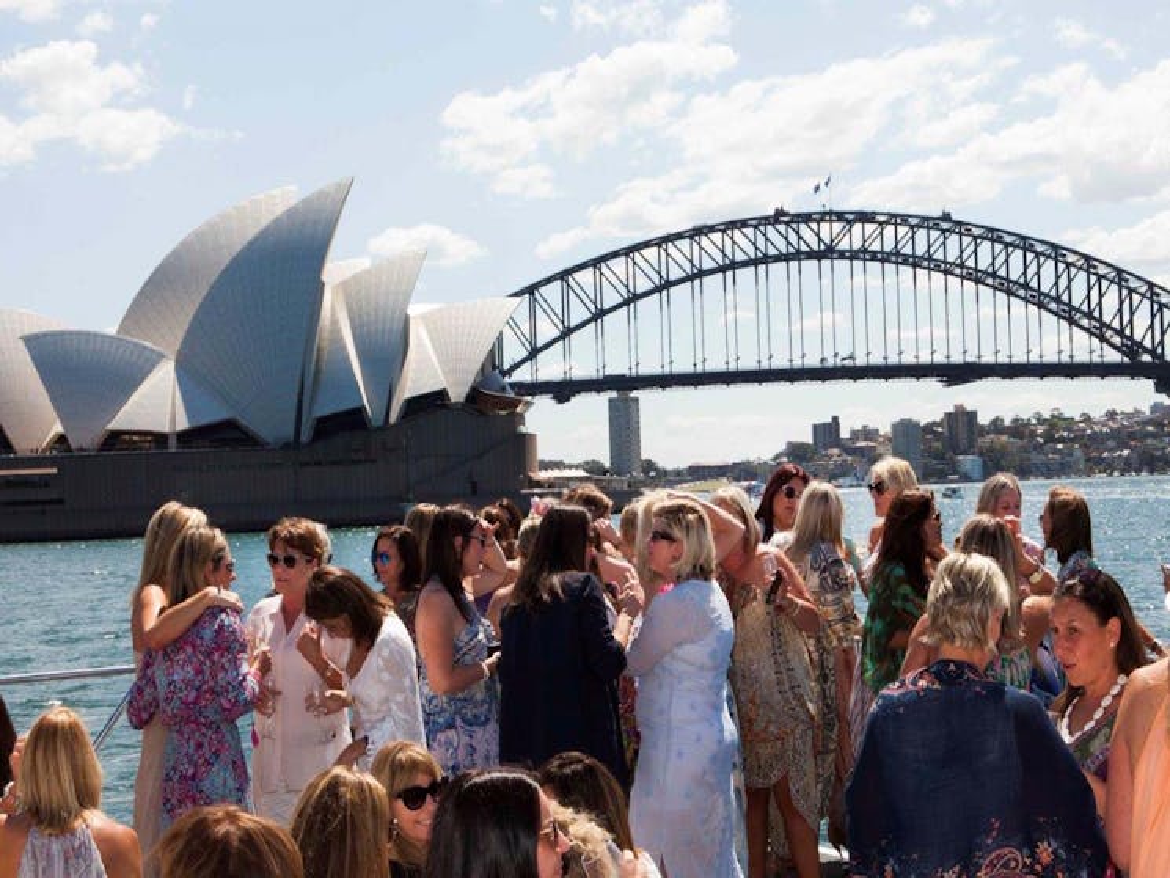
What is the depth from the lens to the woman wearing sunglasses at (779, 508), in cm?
638.3
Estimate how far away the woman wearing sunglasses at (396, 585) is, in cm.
551.6
